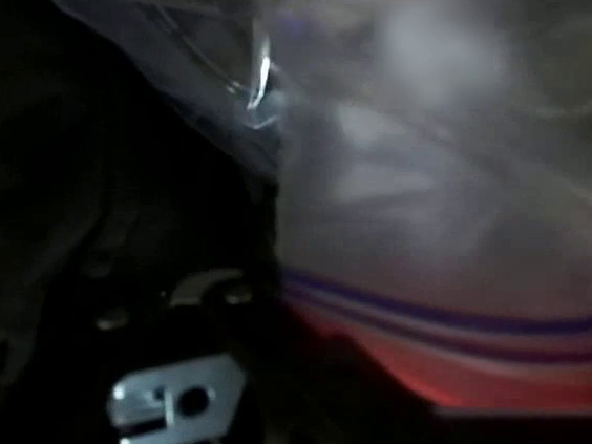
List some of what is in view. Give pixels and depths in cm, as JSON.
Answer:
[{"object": "packet", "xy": [466, 143], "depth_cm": 15.1}]

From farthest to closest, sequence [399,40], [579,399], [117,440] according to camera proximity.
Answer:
[399,40] > [579,399] > [117,440]

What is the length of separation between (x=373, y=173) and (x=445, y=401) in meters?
0.045

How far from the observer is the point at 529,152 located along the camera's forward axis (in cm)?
15.1

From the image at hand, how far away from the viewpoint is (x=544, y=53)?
0.509 ft

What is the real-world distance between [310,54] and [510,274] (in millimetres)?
60

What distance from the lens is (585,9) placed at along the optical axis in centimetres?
15.9

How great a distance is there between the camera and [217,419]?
0.398 feet

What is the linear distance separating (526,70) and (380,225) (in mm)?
44

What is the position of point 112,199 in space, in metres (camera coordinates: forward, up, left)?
(0.260, 0.008, 0.061)

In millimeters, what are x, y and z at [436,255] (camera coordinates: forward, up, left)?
(147, -6, -27)

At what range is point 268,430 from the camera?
10.4 cm

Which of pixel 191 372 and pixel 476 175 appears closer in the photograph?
pixel 191 372

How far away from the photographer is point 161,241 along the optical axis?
0.277 meters

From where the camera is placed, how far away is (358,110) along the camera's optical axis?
0.155m

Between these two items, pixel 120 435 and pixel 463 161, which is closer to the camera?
pixel 120 435

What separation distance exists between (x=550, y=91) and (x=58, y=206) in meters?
0.161

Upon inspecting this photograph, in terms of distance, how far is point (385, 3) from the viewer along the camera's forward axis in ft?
0.511
